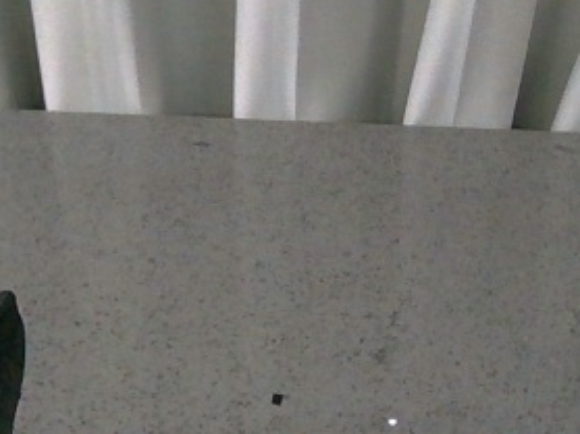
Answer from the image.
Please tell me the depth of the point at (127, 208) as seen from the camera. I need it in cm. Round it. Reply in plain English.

The distance from the camera to the point at (127, 208) is 57 centimetres.

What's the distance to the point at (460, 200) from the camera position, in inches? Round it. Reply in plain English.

The depth of the point at (460, 200) is 23 inches.

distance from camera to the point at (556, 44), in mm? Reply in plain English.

Along the camera's viewing axis, the point at (556, 44) is 650 millimetres out.

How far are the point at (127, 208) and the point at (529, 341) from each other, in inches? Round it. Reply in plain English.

The distance separating the point at (127, 208) and the point at (529, 341) is roughly 11 inches.

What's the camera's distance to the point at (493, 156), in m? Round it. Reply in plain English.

Along the camera's viewing axis, the point at (493, 156) is 0.63 metres out.

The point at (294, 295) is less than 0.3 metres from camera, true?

No.

